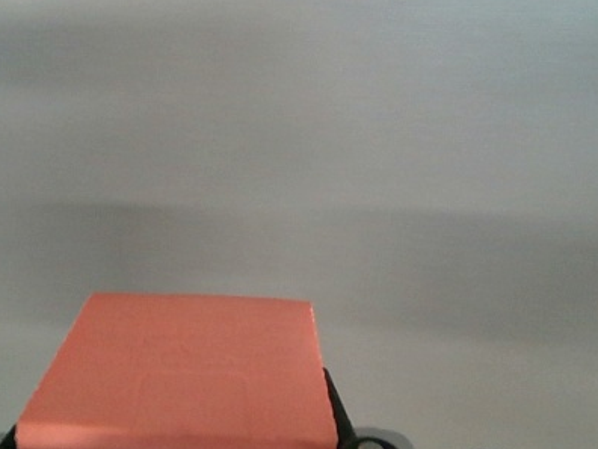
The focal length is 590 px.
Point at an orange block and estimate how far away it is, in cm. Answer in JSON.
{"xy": [175, 419], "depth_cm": 12.4}
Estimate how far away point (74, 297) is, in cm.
30.5
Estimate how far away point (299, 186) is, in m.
0.278
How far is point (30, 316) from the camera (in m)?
0.309
